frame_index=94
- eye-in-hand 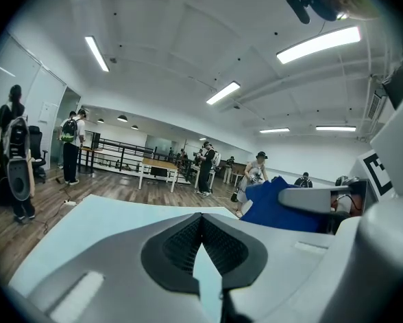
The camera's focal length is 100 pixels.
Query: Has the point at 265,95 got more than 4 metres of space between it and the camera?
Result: no
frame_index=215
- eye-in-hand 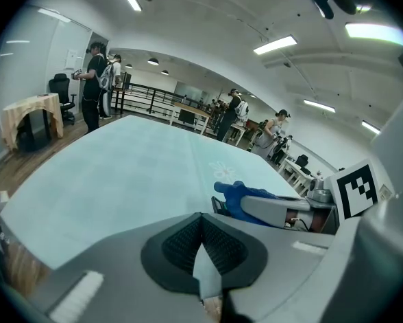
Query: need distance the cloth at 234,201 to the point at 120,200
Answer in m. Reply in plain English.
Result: Around 0.22 metres.
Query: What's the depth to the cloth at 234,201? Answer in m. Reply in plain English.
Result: It's 0.17 metres away.
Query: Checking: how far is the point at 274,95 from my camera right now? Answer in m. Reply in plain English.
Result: Estimated at 3.46 metres.
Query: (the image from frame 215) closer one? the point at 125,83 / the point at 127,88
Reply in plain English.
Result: Going with the point at 125,83.
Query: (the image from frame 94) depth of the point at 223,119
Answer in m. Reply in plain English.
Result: 4.49 metres.
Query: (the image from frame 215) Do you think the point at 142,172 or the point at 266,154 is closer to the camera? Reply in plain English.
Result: the point at 142,172
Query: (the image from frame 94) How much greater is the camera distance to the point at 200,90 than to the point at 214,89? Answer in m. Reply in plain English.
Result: 0.94 metres behind.
